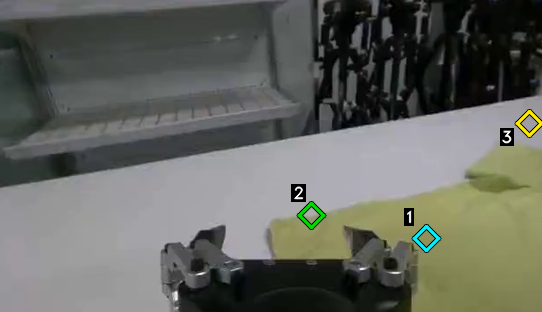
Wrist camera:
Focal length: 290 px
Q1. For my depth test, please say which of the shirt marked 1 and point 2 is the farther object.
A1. point 2

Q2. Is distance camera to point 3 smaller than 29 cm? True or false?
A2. false

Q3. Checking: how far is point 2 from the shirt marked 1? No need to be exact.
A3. about 12 cm

